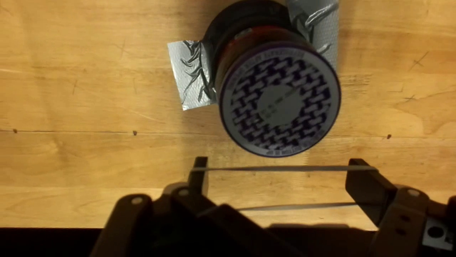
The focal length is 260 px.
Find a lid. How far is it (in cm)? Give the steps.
Pixel: (279, 101)
Edge pixels: (219, 99), (340, 99)
Size in the image = 340 - 219 = 121 px
Actual size: about 6.4 cm
Distance = focal length * actual size / size in the image = 260 * 6.4 / 121 = 13.8 cm
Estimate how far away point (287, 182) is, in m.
0.325
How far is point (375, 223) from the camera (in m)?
0.133
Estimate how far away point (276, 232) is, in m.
0.094
